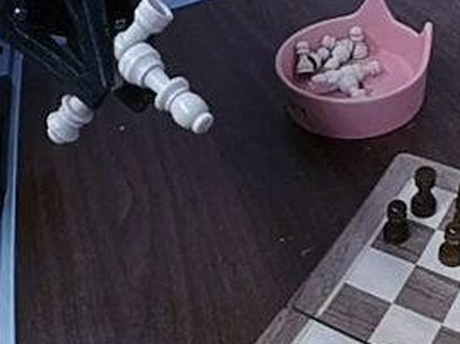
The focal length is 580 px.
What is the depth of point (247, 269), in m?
0.37
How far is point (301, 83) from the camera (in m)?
0.49
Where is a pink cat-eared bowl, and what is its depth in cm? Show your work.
Position in the image: (399, 47)
Endpoints: (286, 110), (431, 37)
Apparent size = √((431 - 286)² + (110 - 37)²) = 162 px
True size ≈ 13.3 cm
Distance = focal length × true size / apparent size = 580 × 13.3 / 162 = 47.6 cm
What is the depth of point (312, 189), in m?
0.41
